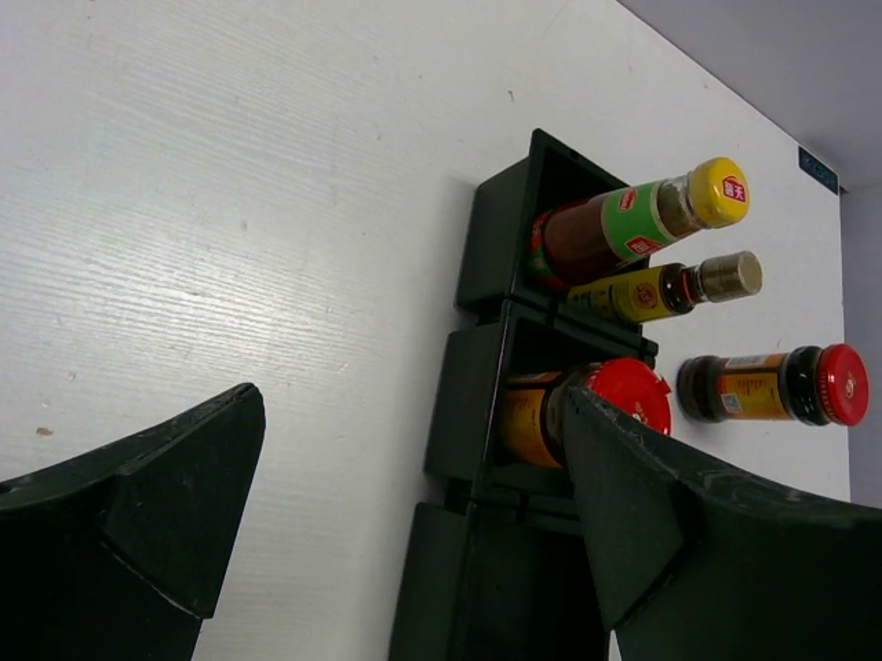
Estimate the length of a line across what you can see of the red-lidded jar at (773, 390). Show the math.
Physical span ≈ 5.5 cm
Endpoints: (773, 354), (773, 419)
Apparent span = 419 - 354 = 65 px
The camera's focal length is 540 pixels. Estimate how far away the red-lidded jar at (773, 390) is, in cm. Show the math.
Depth = focal length · physical span / apparent span = 540 · 5.5 / 65 = 45.7 cm
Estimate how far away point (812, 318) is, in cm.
68.1
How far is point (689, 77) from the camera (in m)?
0.596
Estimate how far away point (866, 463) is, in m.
0.709
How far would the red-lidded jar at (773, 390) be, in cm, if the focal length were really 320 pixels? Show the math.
Depth = focal length · physical span / apparent span = 320 · 5.5 / 65 = 27.1 cm
